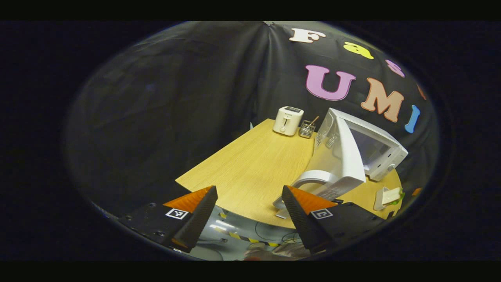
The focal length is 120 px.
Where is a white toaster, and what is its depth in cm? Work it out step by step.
Location: (288, 120)
Edge pixels: (275, 117), (299, 124)
Span in the image = √((299 − 275)² + (124 − 117)²) = 25 px
Real span ≈ 13.0 cm
Depth = focal length × real span ÷ span in the image = 120 × 13.0 ÷ 25 = 62.4 cm
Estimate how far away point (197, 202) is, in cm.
9.5
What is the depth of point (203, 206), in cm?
9.2
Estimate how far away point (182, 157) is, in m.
0.519
